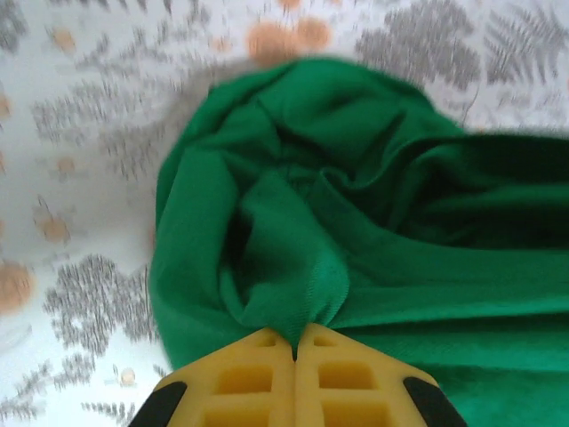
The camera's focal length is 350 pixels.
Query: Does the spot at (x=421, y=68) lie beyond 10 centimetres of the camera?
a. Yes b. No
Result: a
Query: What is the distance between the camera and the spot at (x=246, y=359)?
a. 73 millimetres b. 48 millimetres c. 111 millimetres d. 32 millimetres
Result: a
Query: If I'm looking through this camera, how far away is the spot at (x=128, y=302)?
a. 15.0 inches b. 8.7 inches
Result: b
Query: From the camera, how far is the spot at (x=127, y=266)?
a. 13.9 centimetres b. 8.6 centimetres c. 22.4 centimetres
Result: c
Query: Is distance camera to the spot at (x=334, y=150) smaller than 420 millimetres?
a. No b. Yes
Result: b
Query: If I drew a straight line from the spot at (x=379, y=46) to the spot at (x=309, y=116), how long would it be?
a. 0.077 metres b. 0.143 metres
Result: b
